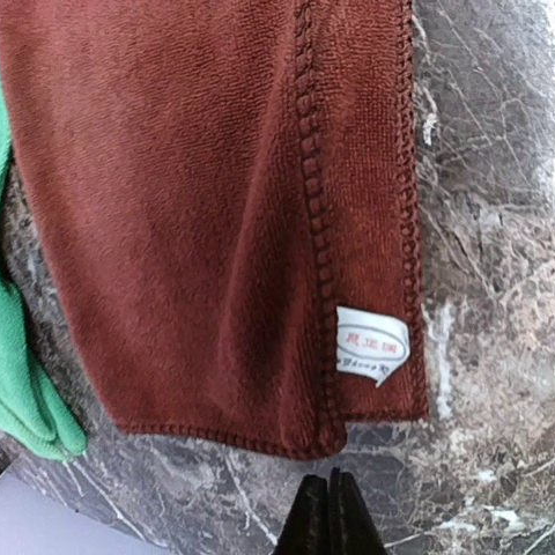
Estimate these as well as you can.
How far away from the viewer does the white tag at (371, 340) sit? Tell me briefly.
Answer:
Somewhere near 11.8 cm.
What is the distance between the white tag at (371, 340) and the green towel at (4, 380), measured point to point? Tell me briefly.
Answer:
Close to 19.8 cm.
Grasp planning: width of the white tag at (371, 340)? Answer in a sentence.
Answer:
It's about 2.2 cm across.
